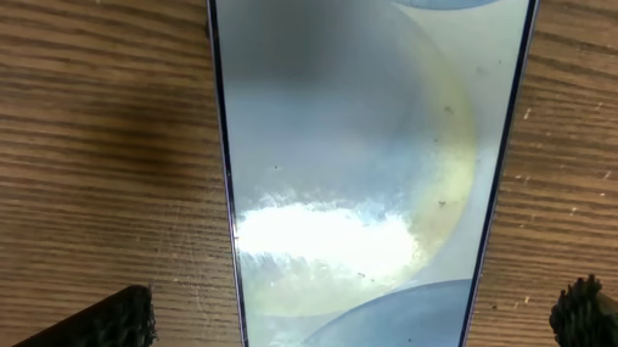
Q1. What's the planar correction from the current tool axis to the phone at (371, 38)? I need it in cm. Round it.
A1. right by 1, then up by 6

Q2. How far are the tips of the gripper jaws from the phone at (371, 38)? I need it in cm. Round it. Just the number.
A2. 7

